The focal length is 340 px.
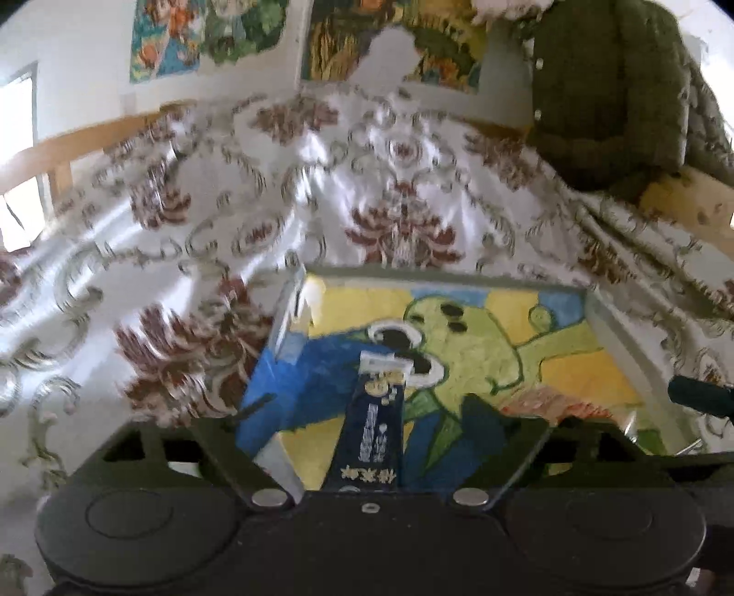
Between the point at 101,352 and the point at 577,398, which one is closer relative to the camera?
the point at 101,352

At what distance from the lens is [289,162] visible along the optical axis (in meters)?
0.433

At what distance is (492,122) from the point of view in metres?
0.900

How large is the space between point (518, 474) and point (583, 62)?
849mm

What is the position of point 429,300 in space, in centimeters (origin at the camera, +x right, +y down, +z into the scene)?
(6.1, -1.7, 35.6)

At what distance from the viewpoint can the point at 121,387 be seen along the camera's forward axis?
0.615ft

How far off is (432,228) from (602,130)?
515mm

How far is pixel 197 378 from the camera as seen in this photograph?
207mm

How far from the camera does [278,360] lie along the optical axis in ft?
0.789

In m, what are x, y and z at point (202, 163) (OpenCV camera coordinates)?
(-0.250, -0.227, 0.429)

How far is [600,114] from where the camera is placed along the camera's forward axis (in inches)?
20.59

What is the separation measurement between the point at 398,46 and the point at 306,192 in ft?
2.315

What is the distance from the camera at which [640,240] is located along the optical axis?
0.438 meters

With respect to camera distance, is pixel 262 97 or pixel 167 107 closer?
pixel 262 97

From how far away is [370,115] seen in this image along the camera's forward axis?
52.6 cm

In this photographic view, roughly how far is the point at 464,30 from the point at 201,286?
3.303ft
